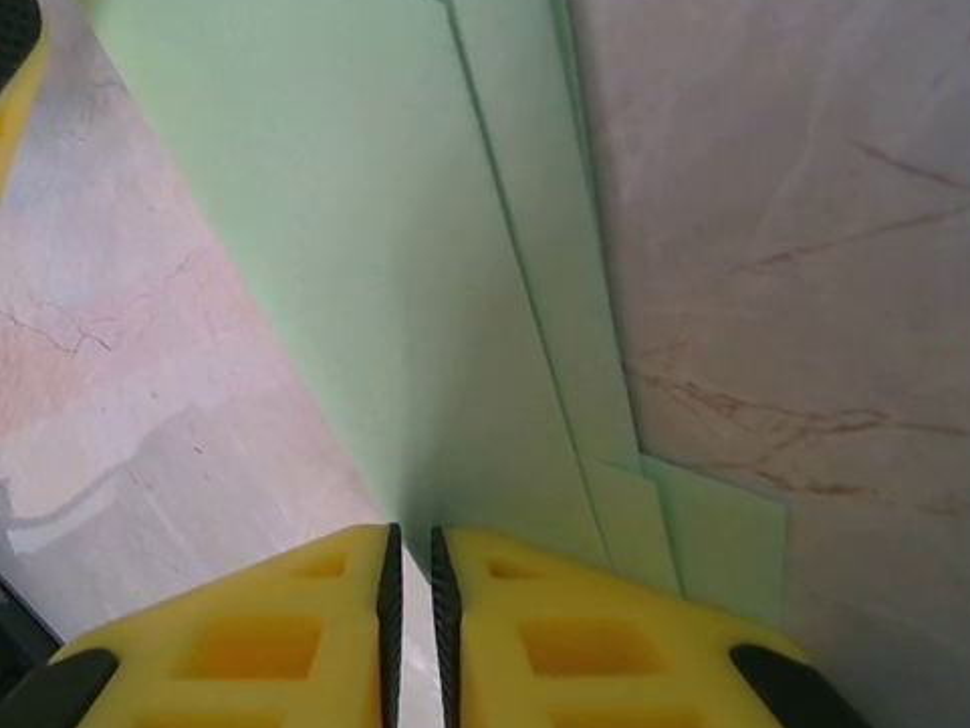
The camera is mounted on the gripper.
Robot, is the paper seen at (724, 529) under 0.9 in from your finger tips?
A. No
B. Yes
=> A
